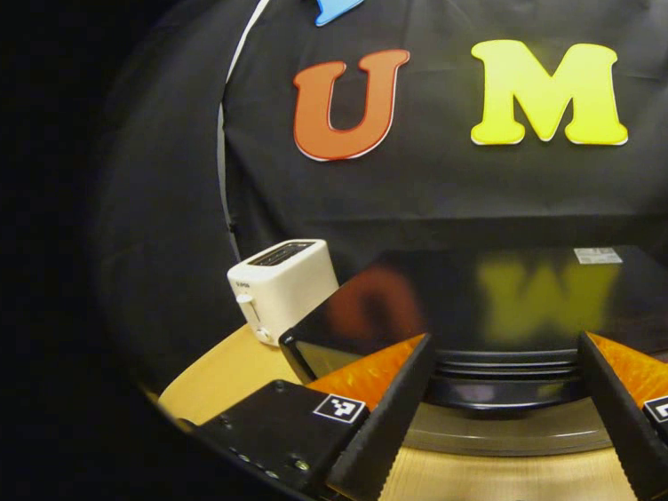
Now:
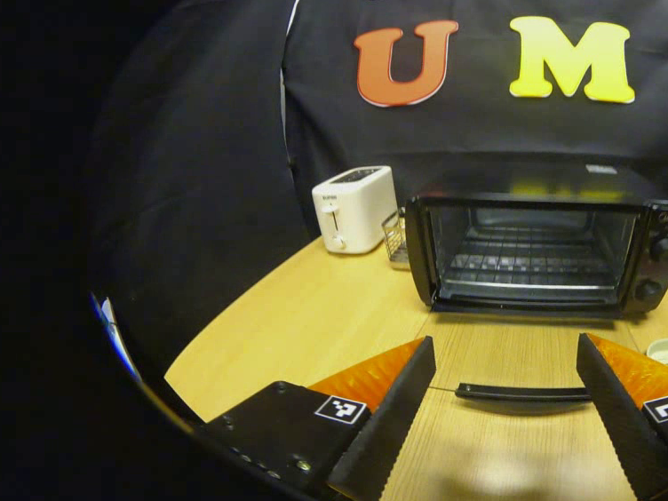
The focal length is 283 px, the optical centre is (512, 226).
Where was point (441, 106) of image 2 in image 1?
[388, 159]
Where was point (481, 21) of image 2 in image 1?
[437, 49]
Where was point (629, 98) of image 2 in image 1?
[621, 138]
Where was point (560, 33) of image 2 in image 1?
[532, 59]
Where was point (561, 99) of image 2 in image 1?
[537, 145]
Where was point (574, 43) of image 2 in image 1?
[550, 71]
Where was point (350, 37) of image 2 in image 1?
[291, 73]
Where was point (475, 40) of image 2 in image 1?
[430, 73]
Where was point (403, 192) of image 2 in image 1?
[348, 268]
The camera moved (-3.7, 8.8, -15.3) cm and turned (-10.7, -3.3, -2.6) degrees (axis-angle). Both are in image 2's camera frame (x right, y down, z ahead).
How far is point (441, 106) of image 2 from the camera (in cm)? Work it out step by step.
Same point in image 1: (388, 159)
Lens distortion: too large to triangulate
Depth by eye ≈ 66.0 cm
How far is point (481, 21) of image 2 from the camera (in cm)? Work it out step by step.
Same point in image 1: (437, 49)
Lens distortion: too large to triangulate
Depth by eye ≈ 56.6 cm
